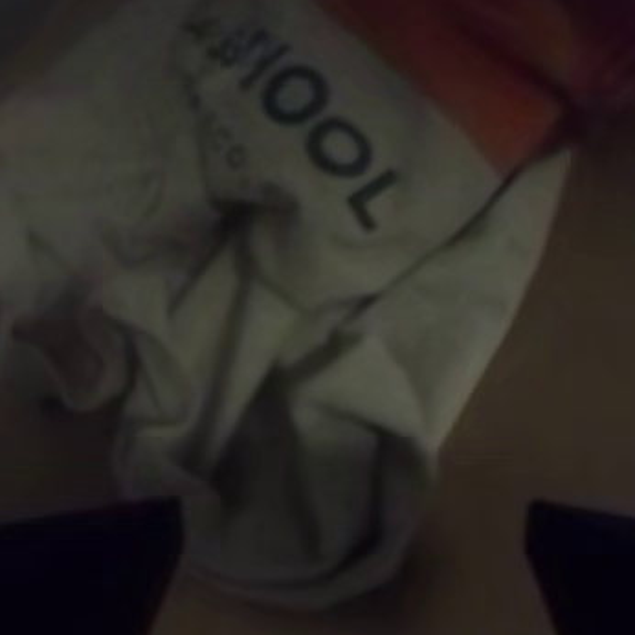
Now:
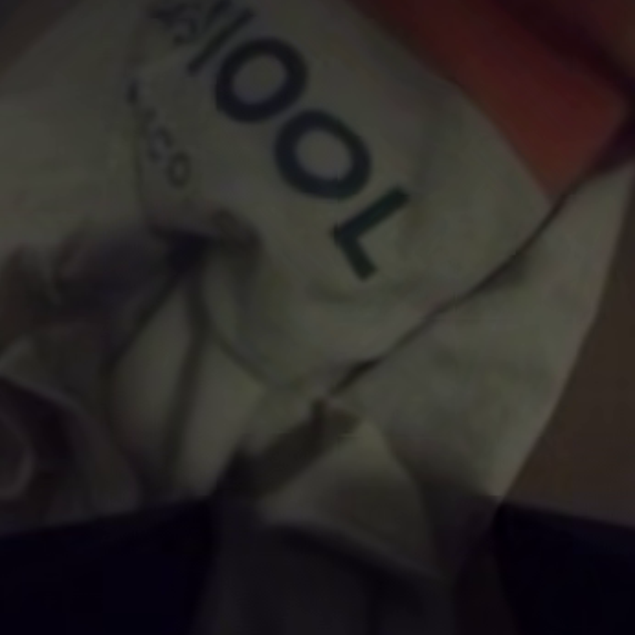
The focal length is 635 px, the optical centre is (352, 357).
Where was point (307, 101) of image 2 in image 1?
[329, 111]
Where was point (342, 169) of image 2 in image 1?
[353, 157]
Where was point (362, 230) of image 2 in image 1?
[367, 198]
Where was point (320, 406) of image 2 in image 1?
[335, 331]
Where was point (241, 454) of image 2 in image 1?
[276, 366]
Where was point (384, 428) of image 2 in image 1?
[385, 340]
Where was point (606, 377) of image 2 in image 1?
[550, 307]
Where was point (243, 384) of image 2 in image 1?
[280, 311]
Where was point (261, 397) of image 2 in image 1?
[297, 322]
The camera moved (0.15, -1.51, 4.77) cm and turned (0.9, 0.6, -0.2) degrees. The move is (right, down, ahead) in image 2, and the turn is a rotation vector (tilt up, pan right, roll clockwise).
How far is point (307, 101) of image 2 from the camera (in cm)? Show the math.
Match in image 1: (329, 111)
Lens distortion: too large to triangulate
Estimated depth ≈ 11.0 cm
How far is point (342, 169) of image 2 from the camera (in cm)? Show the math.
Match in image 1: (353, 157)
Lens distortion: too large to triangulate
Estimated depth ≈ 11.1 cm
